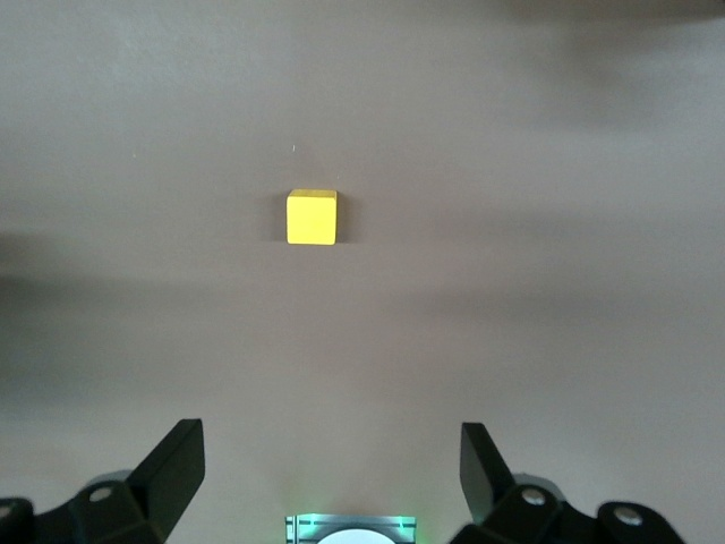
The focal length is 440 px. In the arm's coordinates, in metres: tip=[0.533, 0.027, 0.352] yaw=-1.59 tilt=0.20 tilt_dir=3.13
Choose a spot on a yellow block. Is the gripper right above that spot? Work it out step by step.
Yellow block: pixel (310, 206)
Where the gripper would land: (351, 229)
Offset right in the picture ≈ -0.040 m
Offset up in the picture ≈ 0.035 m
Picture right, in the arm's axes = (cos(yaw), sin(yaw)) = (cos(-1.59), sin(-1.59)) = (-0.019, -1.000)
Picture up, in the arm's axes = (-sin(yaw), cos(yaw)) = (1.000, -0.019)
Move = offset right · picture right + offset up · picture up = -0.040 · (-0.019, -1.000) + 0.035 · (1.000, -0.019) = (0.036, 0.039) m
Target = tip + move = (0.533, 0.027) + (0.036, 0.039) = (0.569, 0.066) m
Distance to move = √(0.036² + 0.039²) = 0.053 m
Lined up (within 0.02 m)? 0.053 ≥ 0.02, so no
